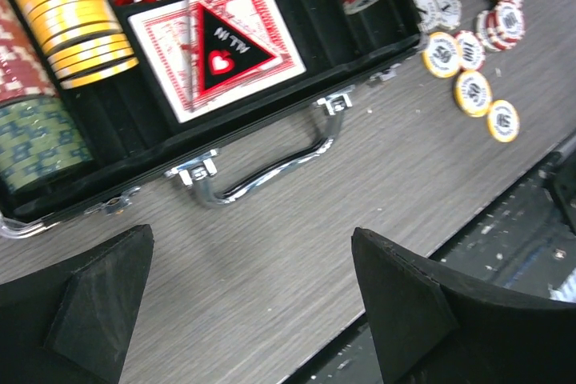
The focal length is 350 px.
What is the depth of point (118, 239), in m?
0.121
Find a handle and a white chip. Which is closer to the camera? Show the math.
Handle: pixel (197, 171), depth ≈ 19.1 cm
White chip: pixel (473, 59), depth ≈ 31.3 cm
Comparison: 19.1 < 31.3
Closer: handle
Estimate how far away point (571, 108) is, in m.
0.363
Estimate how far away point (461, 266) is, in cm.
29.5
